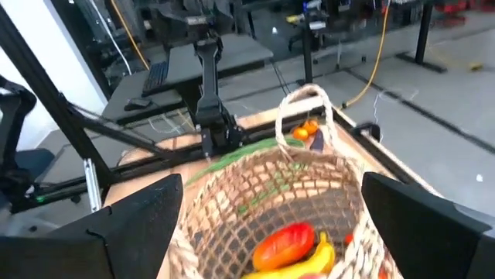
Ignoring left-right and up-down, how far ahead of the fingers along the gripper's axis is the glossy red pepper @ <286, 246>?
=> 8.6 inches.
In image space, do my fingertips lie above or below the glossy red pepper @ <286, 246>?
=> Above.
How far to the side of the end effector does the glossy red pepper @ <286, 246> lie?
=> Right: 1.7 inches.
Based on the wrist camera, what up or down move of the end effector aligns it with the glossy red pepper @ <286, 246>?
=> Down: 9.6 inches.
